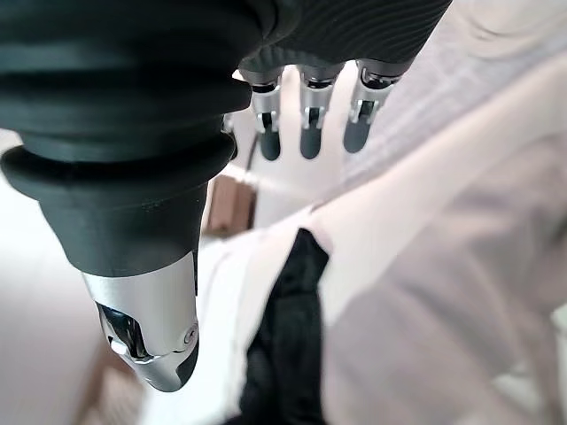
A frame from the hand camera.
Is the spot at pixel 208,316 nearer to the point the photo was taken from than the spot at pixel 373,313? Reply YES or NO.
NO

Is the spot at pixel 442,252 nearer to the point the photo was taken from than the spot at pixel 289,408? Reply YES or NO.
YES

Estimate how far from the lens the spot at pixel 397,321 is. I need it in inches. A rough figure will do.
13

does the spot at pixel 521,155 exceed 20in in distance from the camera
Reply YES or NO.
NO

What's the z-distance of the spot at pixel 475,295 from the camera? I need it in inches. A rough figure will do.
12

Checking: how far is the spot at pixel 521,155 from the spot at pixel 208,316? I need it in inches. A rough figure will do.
34

